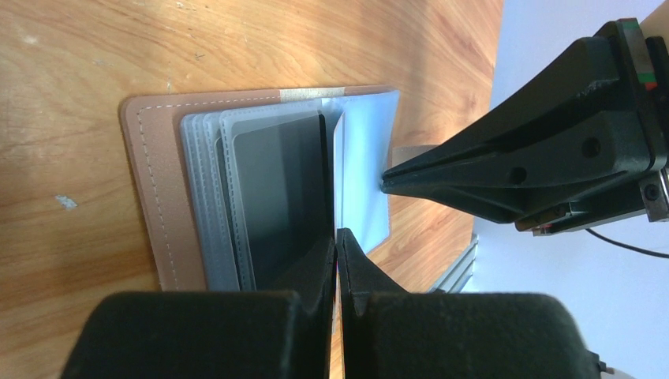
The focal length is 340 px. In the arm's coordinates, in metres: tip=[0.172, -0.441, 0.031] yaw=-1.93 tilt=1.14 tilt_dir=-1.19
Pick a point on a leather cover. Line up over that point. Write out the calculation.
Leather cover: pixel (151, 114)
Going straight down, the gripper lands at: (306, 228)
Offset right in the image ≈ -0.065 m
Offset up in the image ≈ 0.050 m
Image right, in the arm's axes = (cos(yaw), sin(yaw)) = (cos(-1.93), sin(-1.93)) = (-0.352, -0.936)
Image up, in the arm's axes = (-sin(yaw), cos(yaw)) = (0.936, -0.352)
Move = offset right × image right + offset up × image up = -0.065 × (-0.352, -0.936) + 0.050 × (0.936, -0.352) = (0.070, 0.043) m
New position = tip + move = (0.172, -0.441) + (0.070, 0.043) = (0.242, -0.398) m
Length of the move = √(0.070² + 0.043²) = 0.082 m
Lined up before the move (within 0.02 m)? 0.082 ≥ 0.02, so no
